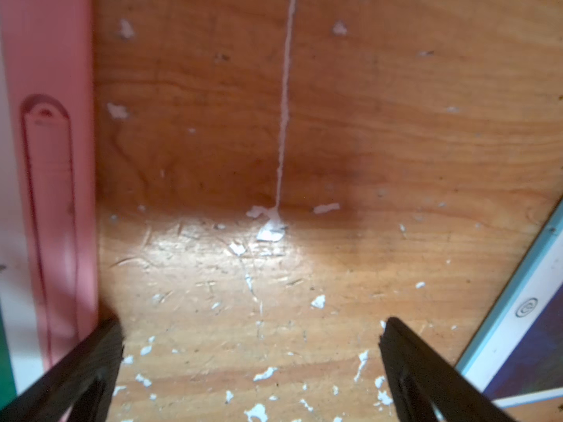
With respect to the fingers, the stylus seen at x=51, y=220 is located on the left.
